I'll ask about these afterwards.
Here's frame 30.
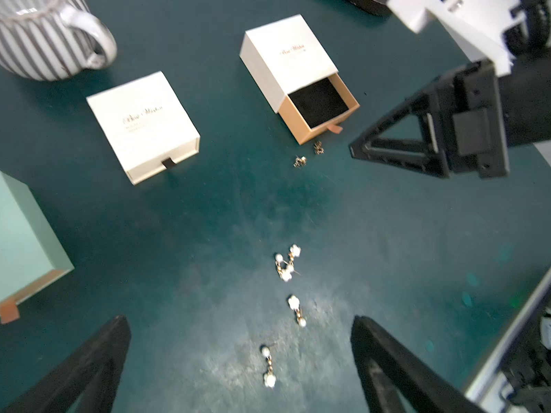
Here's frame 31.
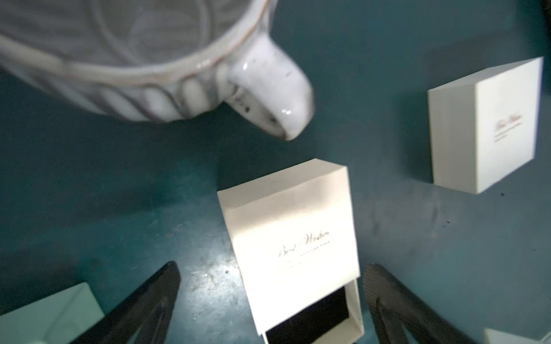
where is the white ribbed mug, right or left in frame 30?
left

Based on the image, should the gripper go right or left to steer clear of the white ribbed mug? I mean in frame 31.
right

